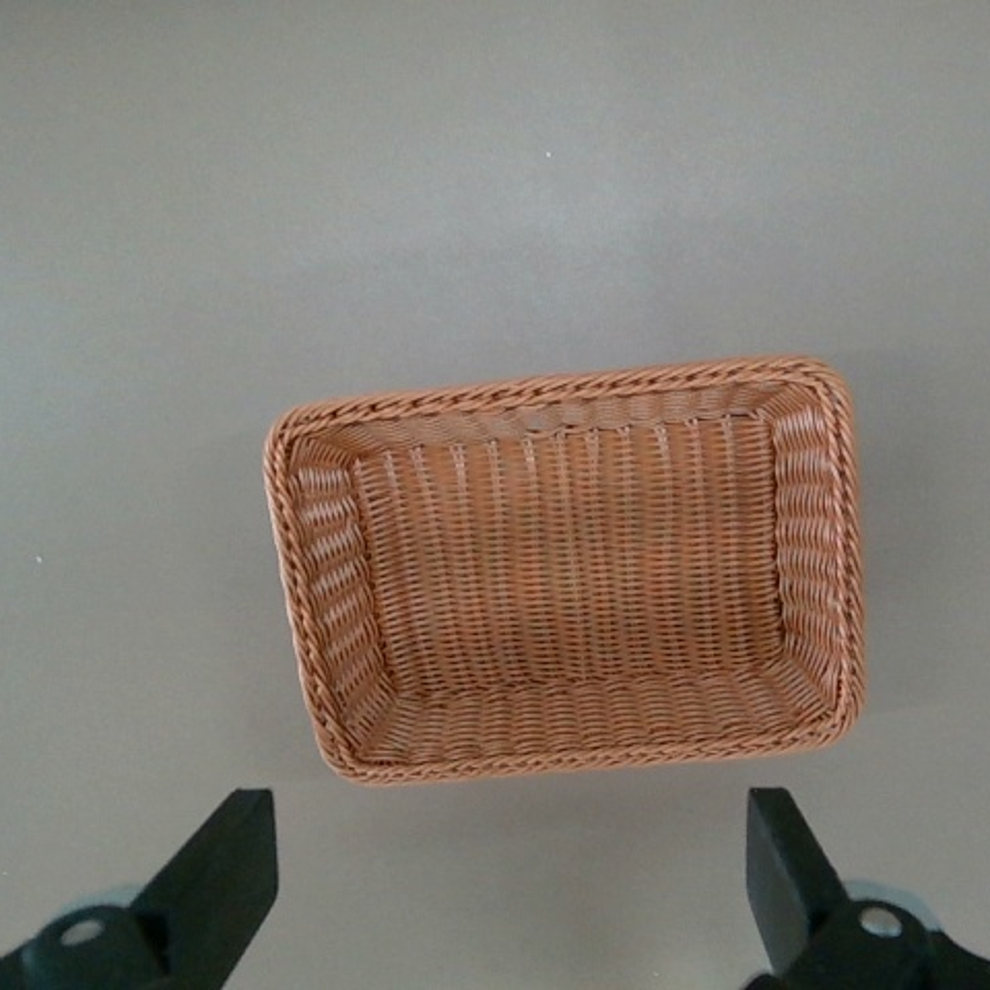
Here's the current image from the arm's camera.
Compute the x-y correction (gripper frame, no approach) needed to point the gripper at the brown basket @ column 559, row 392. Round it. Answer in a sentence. You'd move 1 centimeter right and 10 centimeters up.
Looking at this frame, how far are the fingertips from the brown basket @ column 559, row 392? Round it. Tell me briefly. 32 centimeters from the fingertips.
